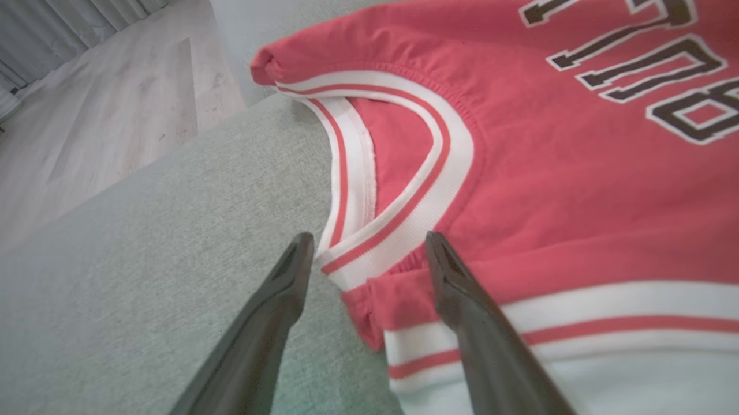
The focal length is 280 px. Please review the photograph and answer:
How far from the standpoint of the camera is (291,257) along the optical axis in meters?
0.091

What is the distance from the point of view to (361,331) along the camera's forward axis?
10.0cm

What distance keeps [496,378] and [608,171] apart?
9.1 centimetres

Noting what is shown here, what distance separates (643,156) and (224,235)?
7.43 inches

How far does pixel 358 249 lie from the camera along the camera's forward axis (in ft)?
0.376

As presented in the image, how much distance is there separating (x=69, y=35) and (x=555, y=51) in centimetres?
372.2

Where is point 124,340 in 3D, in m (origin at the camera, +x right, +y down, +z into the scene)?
(-0.118, 0.058, 0.130)

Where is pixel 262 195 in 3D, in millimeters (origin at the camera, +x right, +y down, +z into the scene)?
(-60, -14, 158)

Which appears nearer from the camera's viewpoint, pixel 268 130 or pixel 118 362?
pixel 118 362

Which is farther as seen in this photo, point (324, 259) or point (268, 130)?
point (268, 130)

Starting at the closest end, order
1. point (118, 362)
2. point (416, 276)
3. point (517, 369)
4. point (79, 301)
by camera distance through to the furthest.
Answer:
1. point (517, 369)
2. point (416, 276)
3. point (118, 362)
4. point (79, 301)

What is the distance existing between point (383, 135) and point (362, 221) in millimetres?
54

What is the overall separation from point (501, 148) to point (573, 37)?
0.077m

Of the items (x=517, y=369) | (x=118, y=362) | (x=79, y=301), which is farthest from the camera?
(x=79, y=301)

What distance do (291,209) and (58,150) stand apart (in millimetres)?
1863

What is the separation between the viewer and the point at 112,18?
7.509 feet

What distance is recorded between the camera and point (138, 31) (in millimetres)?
2117

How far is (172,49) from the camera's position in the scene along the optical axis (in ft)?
5.231

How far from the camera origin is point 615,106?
0.387 feet

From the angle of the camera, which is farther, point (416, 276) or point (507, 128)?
point (507, 128)

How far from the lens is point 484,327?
0.071 metres

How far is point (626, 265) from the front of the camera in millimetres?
86

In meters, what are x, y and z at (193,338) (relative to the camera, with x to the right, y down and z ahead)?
(-0.076, 0.051, 0.119)
